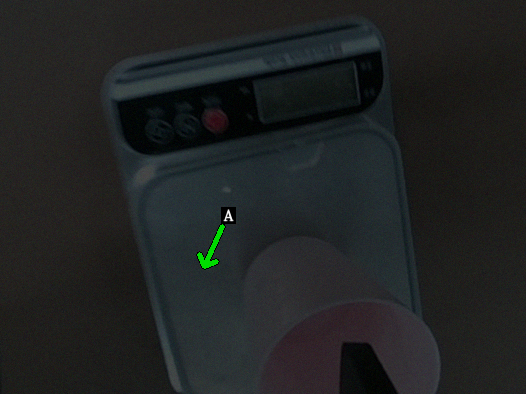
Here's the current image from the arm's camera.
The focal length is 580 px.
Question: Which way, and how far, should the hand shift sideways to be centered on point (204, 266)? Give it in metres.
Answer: 0.008 m right

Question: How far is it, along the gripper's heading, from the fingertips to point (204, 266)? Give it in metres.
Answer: 0.139 m

